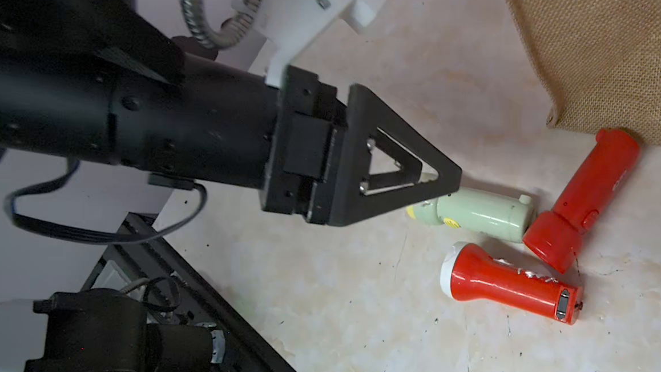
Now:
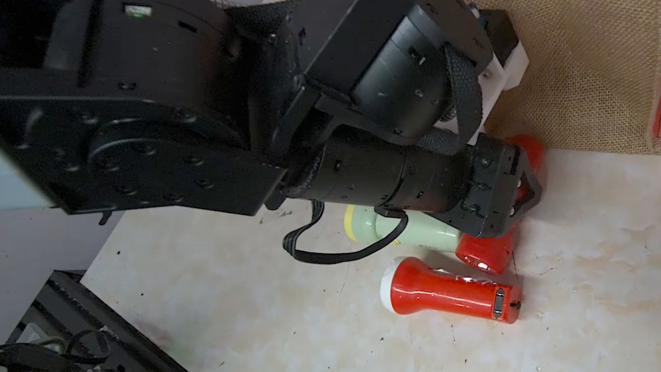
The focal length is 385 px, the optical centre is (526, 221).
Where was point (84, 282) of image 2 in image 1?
[156, 227]
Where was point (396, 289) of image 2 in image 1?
[456, 276]
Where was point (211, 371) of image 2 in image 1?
[272, 328]
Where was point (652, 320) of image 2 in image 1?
out of view
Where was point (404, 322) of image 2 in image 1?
[460, 306]
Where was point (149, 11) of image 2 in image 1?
moved
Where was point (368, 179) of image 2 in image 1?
moved
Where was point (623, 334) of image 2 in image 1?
out of view
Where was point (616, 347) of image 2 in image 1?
out of view
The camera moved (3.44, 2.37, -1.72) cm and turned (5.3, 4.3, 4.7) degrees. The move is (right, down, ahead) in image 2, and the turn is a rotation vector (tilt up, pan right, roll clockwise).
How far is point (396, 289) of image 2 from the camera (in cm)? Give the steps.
Match in image 1: (456, 276)
Lens distortion: small
With the camera's turn undone = (456, 276) rotated by (-5.3, -4.3, -4.7) degrees = (431, 321)
Disparity in x = 431 - 396 = 35 px
Pixels from centre = 431 - 526 = -95 px
Depth = (focal length · move right - pixels from centre · move ahead) / disparity = (385 · 3.44 - (-95) · (-1.72)) / 35 = (1324.4 - 163.4) / 35 = 1161 / 35 = 33.2 cm
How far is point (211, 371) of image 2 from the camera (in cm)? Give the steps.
Match in image 1: (272, 328)
Lens distortion: small, but non-square pixels can throw off triangulation
Depth ≈ 40.9 cm
